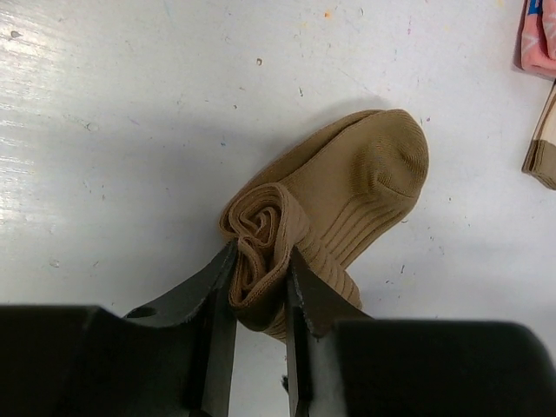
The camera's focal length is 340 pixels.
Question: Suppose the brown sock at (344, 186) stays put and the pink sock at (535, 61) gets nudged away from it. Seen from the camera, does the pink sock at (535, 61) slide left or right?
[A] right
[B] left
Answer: A

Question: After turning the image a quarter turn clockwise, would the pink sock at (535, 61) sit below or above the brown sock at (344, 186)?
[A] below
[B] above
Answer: A

